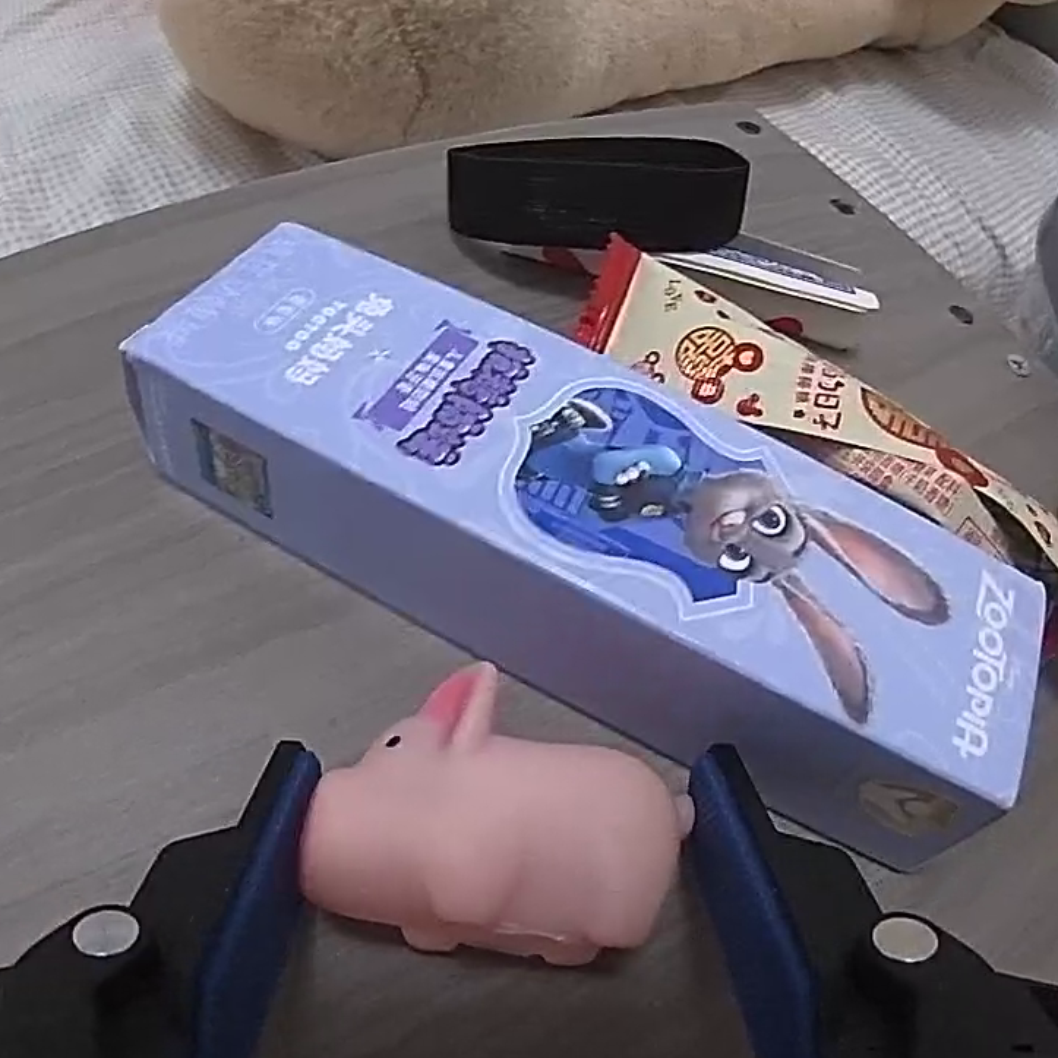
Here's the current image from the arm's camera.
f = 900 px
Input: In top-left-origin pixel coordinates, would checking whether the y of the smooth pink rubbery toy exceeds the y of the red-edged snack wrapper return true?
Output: Yes
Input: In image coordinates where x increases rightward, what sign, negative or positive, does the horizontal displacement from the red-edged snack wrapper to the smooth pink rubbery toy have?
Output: Negative
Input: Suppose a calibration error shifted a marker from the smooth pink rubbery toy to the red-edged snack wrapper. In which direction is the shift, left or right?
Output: Right
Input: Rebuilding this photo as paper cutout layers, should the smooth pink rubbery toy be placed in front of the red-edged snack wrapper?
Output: Yes
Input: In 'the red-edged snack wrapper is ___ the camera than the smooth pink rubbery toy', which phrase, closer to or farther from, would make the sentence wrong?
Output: Closer to
